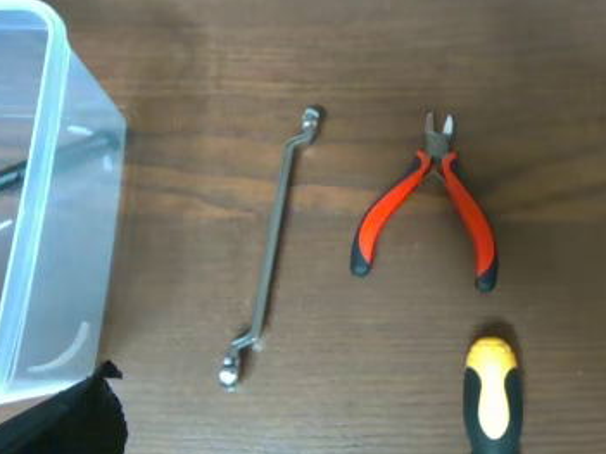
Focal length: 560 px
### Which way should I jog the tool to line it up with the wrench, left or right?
left

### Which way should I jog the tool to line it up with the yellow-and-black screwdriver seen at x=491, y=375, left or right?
right

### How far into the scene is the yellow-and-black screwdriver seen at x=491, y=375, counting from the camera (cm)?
~27.5 cm

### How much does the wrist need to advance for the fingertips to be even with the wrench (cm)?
~16.4 cm

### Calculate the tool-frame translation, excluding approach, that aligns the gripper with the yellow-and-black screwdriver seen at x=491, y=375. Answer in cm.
5.1 cm to the right; 11.4 cm down

